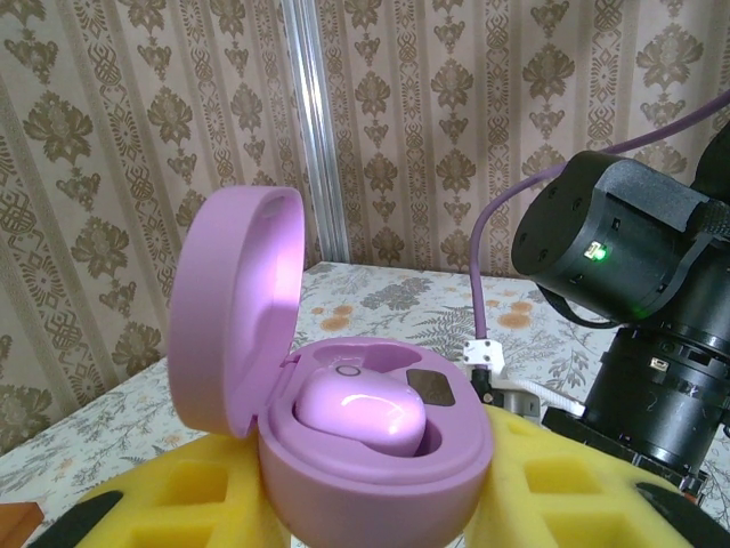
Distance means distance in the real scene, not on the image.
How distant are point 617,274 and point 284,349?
0.160 metres

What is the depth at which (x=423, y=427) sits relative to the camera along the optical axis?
0.080m

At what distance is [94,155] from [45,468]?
33.1 cm

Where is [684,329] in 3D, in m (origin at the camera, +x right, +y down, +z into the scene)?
(0.148, 0.026, 0.206)

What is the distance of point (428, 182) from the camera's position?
30.07 inches

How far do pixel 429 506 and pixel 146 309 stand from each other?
58.9cm

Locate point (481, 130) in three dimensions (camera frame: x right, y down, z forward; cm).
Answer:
(17.5, -22.3, 68.7)

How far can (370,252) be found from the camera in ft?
2.891

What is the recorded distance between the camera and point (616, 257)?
19.1cm

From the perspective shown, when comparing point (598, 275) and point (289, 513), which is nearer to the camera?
point (289, 513)

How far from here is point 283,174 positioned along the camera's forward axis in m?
0.781

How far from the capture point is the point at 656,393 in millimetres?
208

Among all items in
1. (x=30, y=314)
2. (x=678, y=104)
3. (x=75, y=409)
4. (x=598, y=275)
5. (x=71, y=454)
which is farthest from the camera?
(x=678, y=104)

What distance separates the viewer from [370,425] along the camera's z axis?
0.247ft

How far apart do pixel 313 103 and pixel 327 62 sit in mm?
73

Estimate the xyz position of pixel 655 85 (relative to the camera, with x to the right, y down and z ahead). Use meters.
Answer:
(0.364, -0.241, 0.559)

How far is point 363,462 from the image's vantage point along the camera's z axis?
0.069 metres

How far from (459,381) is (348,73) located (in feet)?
2.509

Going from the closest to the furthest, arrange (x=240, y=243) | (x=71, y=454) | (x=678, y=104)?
(x=240, y=243) < (x=71, y=454) < (x=678, y=104)

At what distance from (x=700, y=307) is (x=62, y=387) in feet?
1.924

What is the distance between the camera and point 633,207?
193 millimetres

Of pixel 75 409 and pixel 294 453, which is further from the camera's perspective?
pixel 75 409

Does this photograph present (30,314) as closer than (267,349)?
No
